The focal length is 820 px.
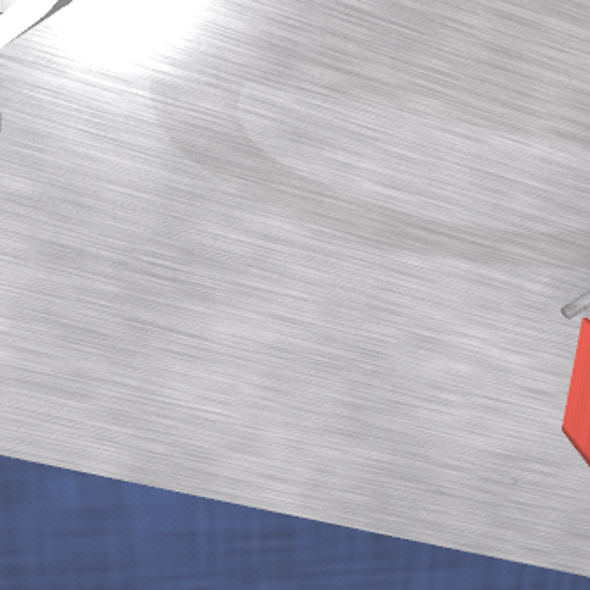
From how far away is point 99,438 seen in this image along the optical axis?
0.795ft

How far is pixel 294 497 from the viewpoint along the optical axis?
0.262m

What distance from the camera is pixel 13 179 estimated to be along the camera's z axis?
0.209m

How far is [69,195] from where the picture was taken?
21.3 centimetres

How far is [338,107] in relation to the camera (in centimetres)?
21.7

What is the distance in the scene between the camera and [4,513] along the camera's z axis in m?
0.248

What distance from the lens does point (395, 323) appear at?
0.245m
